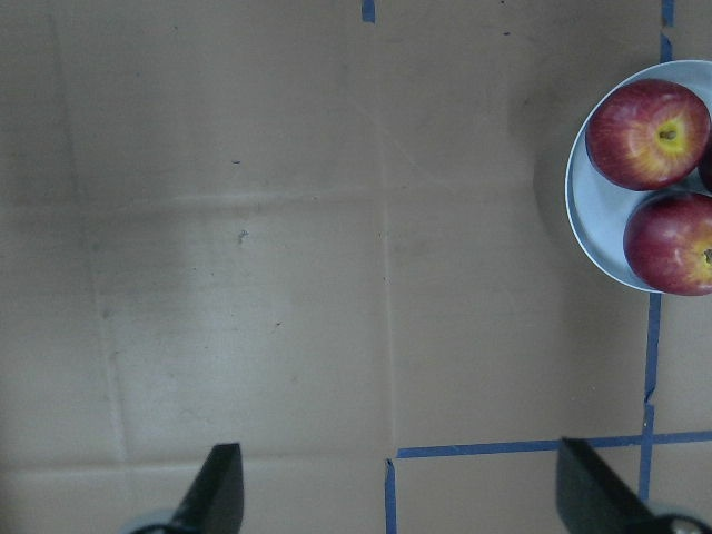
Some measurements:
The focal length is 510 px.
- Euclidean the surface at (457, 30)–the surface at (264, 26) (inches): 6.1
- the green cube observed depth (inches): green cube not found
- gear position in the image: not in this picture
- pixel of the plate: (595, 211)
